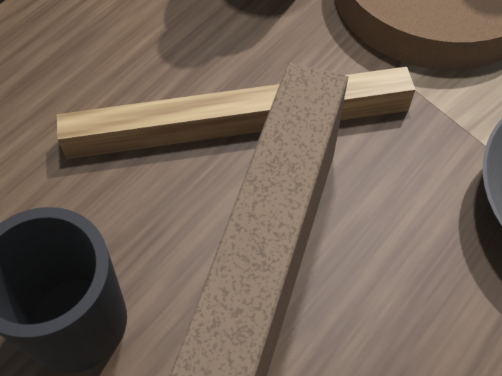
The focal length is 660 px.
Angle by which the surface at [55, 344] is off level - 87 deg
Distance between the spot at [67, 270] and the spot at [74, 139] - 65 mm
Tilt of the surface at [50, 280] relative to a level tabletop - 87 deg
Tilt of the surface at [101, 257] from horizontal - 0 deg
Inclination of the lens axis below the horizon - 60 deg
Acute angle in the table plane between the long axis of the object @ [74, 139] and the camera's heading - 81 deg
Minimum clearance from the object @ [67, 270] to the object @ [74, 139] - 60 mm
